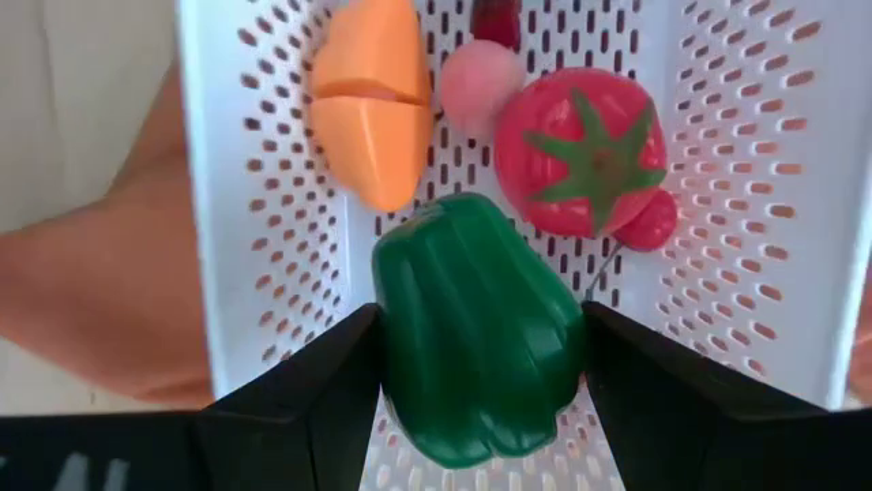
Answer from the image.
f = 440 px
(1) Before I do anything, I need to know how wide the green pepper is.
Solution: About 4.0cm.
